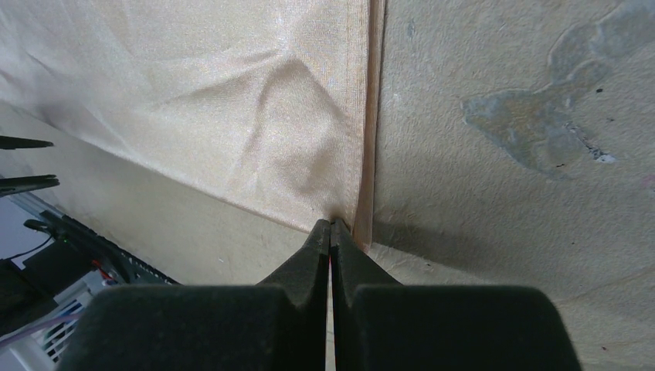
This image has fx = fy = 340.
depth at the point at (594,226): 9.2 centimeters
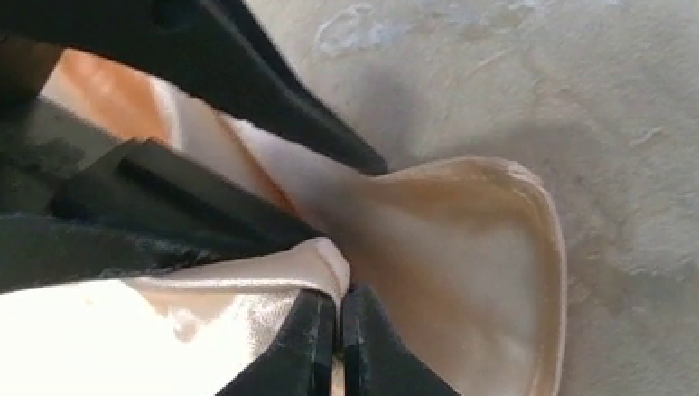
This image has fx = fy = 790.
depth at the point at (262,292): 20.0 centimeters
